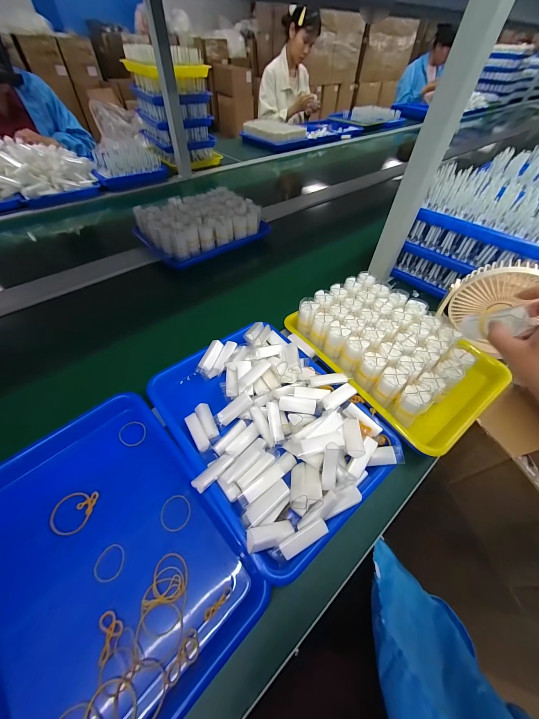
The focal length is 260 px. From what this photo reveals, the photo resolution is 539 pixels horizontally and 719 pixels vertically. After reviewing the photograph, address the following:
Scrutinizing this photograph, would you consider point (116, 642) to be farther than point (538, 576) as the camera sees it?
No

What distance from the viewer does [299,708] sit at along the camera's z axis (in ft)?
1.007

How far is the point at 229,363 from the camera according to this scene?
1.380 ft

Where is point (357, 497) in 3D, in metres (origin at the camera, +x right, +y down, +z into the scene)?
(0.102, 0.161, 0.305)

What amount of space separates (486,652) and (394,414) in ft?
1.697

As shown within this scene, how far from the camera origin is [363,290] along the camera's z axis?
0.503 meters

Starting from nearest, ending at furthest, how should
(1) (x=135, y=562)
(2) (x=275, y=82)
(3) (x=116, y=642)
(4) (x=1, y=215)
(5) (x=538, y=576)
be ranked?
(3) (x=116, y=642) → (1) (x=135, y=562) → (5) (x=538, y=576) → (4) (x=1, y=215) → (2) (x=275, y=82)

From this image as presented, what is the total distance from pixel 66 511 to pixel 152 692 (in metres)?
0.199

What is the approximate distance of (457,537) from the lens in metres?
0.546

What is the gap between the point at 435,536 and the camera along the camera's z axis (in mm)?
584

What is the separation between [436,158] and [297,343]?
1.256 feet

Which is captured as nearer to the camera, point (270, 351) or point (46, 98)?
point (270, 351)

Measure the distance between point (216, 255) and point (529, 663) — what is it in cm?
99.7

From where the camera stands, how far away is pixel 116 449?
37.5 cm

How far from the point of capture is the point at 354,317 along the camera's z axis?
451 mm

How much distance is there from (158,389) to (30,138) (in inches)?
51.32

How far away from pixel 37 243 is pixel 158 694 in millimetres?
1319

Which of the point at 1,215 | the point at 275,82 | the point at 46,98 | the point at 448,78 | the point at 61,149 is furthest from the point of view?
the point at 275,82

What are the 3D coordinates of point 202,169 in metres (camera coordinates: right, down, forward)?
(-0.294, -0.831, 1.143)

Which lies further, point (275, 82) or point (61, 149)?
point (275, 82)

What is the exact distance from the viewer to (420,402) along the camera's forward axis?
0.347 m

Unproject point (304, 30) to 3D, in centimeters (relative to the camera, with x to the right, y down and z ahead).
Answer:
(18.9, -175.7, 139.9)

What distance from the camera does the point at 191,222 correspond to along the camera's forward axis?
67.2cm
